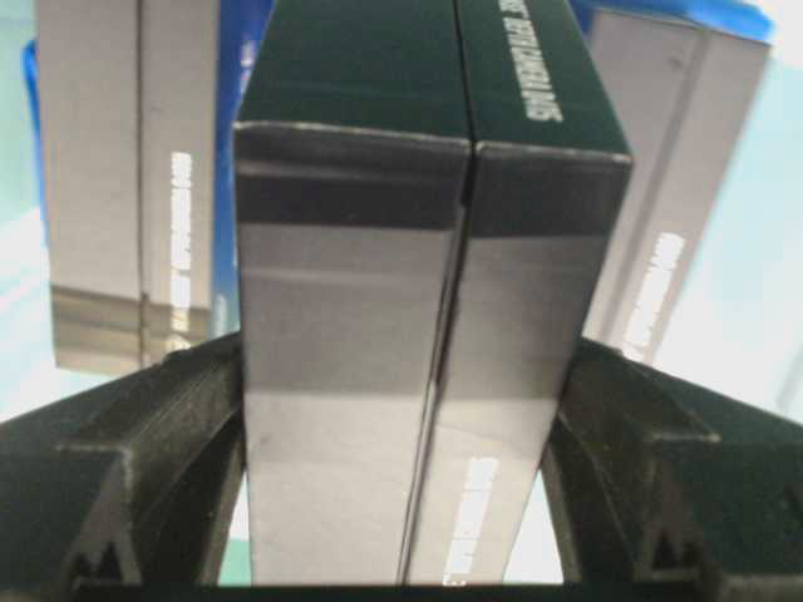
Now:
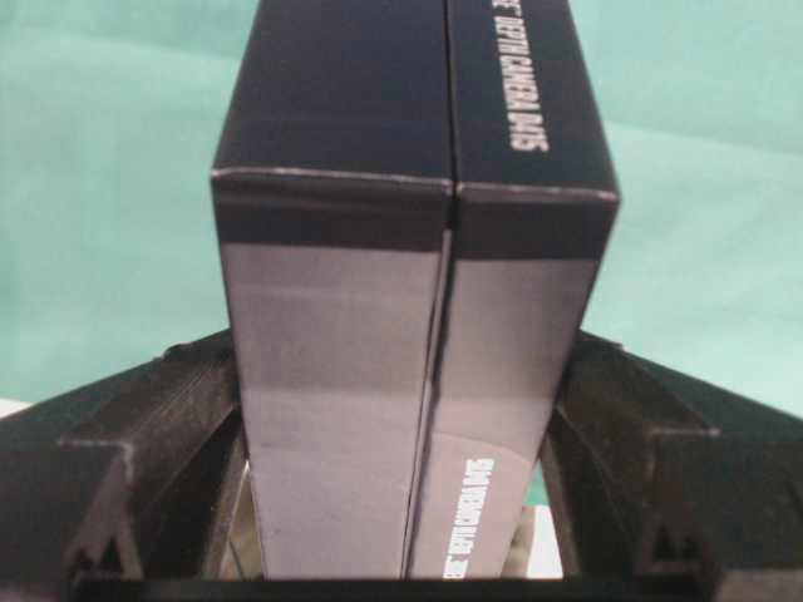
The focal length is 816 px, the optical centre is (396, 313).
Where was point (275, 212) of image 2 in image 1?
moved
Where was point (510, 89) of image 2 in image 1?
moved
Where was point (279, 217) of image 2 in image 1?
moved
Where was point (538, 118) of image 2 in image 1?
moved
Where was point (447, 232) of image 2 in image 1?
moved
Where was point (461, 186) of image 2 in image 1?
moved
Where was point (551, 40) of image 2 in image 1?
moved
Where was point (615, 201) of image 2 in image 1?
moved
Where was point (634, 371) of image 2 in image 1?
on the gripper
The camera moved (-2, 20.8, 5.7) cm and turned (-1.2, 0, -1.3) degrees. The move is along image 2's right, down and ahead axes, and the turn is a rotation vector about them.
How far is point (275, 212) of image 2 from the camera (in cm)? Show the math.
In image 1: it moved, so can't triangulate
Depth ≈ 9.4 cm
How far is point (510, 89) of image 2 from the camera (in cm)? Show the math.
In image 1: it moved, so can't triangulate
Depth ≈ 10.5 cm
